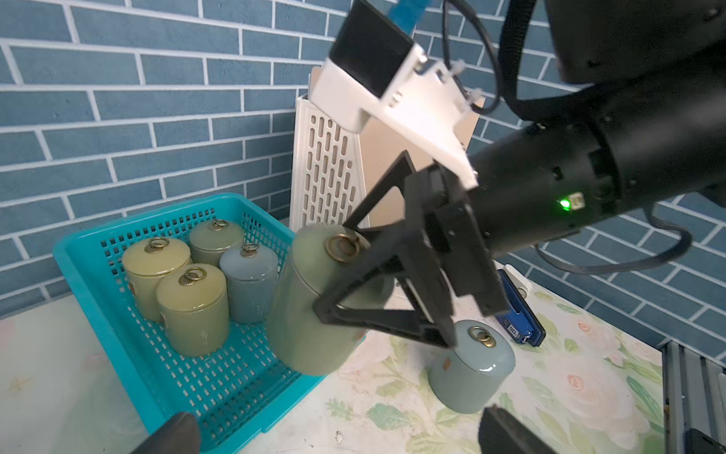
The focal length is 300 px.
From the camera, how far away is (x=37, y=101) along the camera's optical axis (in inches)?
12.79

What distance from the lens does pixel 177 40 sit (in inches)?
16.09

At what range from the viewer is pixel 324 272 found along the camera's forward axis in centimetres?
17.8

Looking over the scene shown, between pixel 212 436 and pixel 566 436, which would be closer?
pixel 212 436

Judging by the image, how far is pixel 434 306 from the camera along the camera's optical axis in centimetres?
14.8

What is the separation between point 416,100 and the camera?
5.32 inches

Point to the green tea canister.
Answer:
(314, 329)

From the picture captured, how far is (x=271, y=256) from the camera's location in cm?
41.7

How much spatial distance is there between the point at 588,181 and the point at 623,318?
2.313 feet

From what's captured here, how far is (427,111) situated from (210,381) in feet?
1.247

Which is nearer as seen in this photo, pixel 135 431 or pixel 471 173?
pixel 471 173

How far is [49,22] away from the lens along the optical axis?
1.021 ft

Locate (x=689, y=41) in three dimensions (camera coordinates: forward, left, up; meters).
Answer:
(0.101, -0.096, 0.051)

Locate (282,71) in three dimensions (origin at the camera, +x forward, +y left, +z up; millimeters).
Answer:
(554, 152, 267)

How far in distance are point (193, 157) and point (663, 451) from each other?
80.5 cm

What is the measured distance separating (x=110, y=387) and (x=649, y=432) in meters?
0.719

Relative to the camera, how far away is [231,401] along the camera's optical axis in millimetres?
335

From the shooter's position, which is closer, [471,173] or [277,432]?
[471,173]
